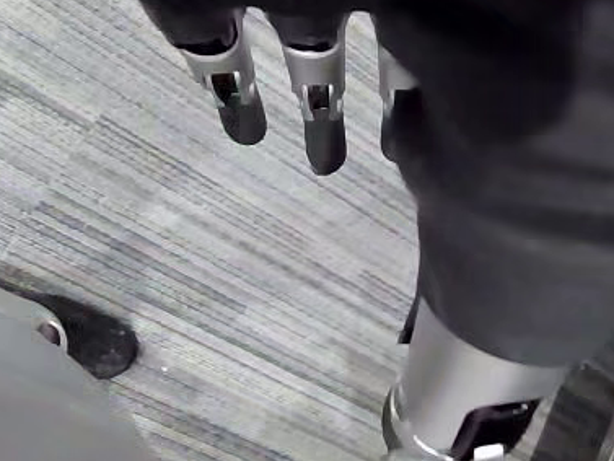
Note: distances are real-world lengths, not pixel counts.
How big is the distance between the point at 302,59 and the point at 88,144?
0.486 meters

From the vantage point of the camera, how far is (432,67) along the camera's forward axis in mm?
65

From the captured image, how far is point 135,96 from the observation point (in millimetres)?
587

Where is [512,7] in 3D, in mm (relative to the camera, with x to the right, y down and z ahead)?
(23, -25, 52)

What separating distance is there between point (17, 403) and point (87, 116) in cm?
45.9

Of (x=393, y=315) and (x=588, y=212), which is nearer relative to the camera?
(x=588, y=212)

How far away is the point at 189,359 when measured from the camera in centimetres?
60.4

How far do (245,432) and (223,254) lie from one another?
0.715 feet

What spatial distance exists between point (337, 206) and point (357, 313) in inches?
5.69

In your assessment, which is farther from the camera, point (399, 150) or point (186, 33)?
point (186, 33)

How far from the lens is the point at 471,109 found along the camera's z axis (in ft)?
0.205

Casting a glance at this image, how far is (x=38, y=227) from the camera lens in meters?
0.572

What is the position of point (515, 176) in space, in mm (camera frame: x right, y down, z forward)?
(27, -7, 61)

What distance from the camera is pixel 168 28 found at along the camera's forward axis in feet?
0.385

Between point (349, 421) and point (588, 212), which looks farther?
point (349, 421)

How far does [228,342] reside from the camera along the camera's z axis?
61.4 centimetres

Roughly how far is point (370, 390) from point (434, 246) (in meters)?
0.614

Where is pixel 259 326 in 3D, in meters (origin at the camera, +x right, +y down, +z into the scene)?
(-0.055, 0.118, 0.621)

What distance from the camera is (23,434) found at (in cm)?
16.5

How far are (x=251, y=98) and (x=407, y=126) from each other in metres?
0.115

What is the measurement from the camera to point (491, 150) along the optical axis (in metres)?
0.062

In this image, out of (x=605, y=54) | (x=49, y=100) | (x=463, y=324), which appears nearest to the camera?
(x=605, y=54)

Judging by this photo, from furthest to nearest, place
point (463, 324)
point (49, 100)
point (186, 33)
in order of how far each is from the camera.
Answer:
point (49, 100) > point (186, 33) > point (463, 324)
